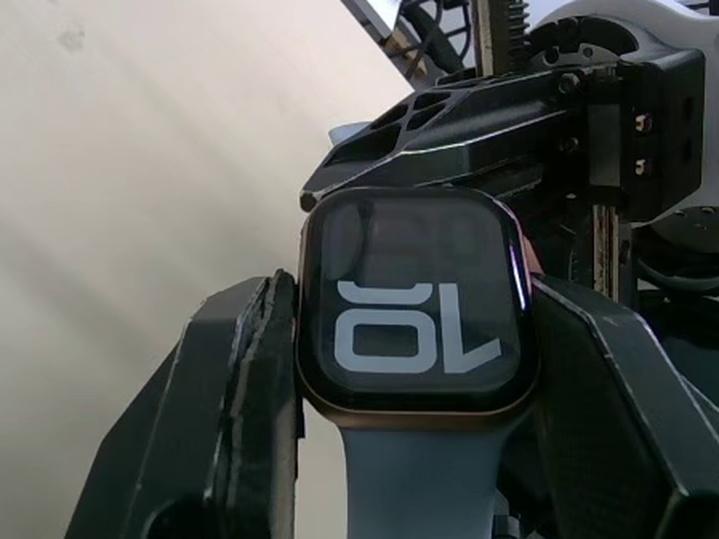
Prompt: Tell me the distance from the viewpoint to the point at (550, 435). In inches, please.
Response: Depth: 3.3 inches.

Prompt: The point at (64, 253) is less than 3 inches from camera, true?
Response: no

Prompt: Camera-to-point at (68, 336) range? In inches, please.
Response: Estimated at 5.9 inches.

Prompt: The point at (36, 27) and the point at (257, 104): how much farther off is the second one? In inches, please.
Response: Roughly 3.3 inches.

